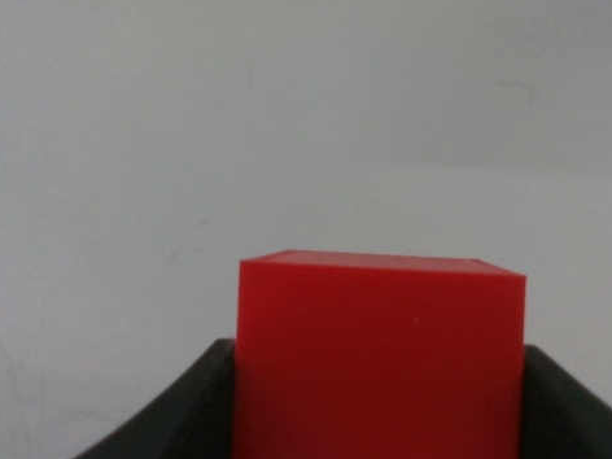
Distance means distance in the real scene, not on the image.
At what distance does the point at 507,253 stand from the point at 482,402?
14.6cm

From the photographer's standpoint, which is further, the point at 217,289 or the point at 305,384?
the point at 217,289

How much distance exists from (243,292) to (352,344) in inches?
0.88

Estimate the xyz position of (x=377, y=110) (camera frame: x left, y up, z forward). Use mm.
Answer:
(-30, 50, 246)

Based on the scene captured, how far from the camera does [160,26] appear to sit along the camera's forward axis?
0.843 feet

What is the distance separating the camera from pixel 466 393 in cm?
10.4

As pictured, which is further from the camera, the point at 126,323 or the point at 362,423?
the point at 126,323

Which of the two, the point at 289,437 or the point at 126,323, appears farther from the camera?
the point at 126,323

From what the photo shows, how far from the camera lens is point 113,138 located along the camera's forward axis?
10.18 inches

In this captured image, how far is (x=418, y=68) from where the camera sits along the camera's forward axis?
244mm

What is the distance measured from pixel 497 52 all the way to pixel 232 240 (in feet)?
0.446

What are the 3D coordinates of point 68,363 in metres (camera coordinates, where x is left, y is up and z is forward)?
(0.102, -0.058, 0.260)

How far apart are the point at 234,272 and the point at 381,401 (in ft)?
0.501

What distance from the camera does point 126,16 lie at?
0.259 meters

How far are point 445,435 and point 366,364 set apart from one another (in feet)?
0.061

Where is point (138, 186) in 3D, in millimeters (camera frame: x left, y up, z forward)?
(72, 19, 257)

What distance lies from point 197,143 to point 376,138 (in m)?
0.076

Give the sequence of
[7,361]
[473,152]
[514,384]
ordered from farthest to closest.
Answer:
[7,361] > [473,152] > [514,384]

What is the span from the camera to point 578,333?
0.769 ft

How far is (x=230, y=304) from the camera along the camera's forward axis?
0.825 feet

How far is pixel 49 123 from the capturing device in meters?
0.262

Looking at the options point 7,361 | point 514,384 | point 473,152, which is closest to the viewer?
point 514,384

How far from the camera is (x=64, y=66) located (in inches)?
10.30
